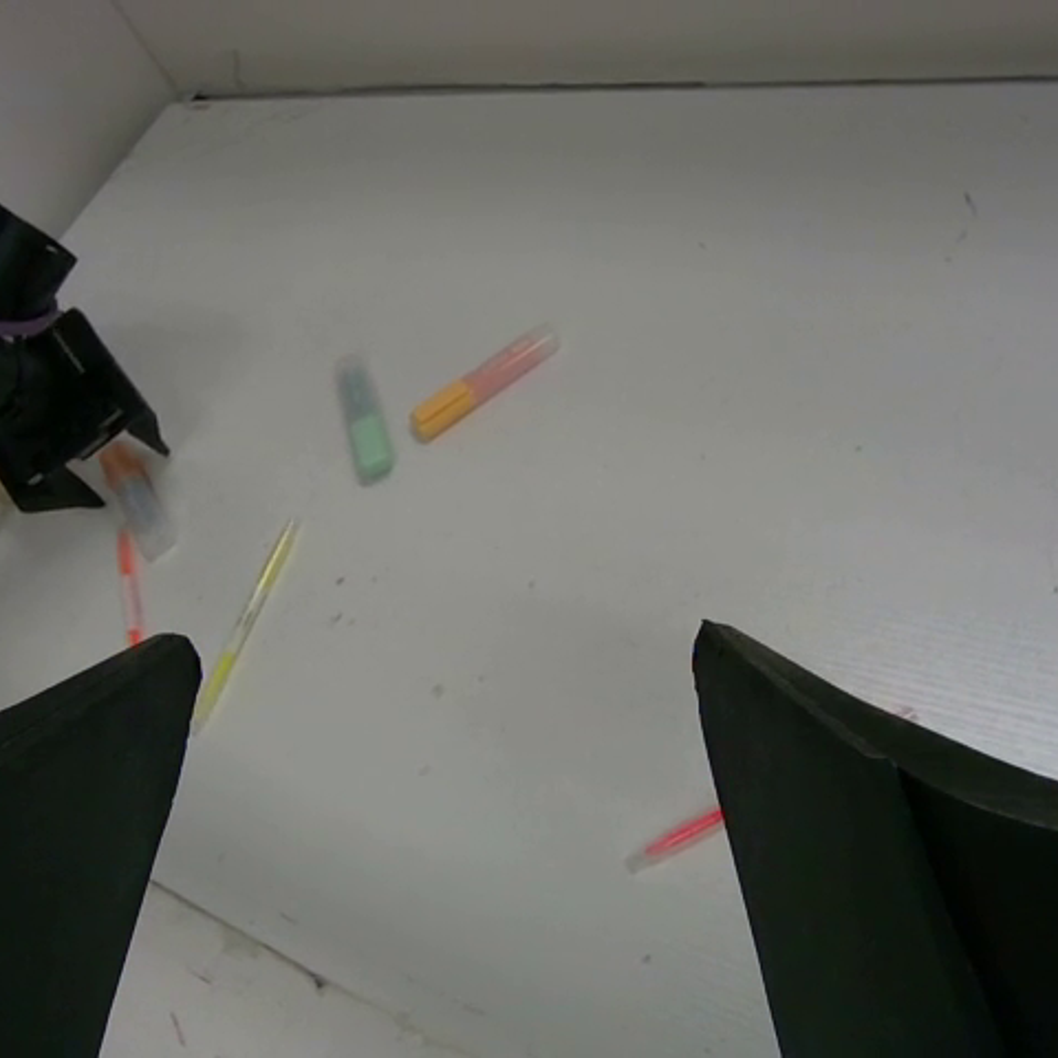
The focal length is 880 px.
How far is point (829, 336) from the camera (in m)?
0.54
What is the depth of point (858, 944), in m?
0.08
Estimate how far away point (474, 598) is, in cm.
52.2
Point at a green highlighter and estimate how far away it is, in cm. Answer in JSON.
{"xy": [369, 439], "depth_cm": 61.1}
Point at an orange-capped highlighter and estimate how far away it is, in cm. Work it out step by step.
Pixel: (437, 413)
Endpoints: (413, 429), (554, 335)
Apparent size = √((554 - 413)² + (429 - 335)²) = 169 px
True size ≈ 11.9 cm
Depth = focal length · true size / apparent size = 880 · 11.9 / 169 = 62.0 cm
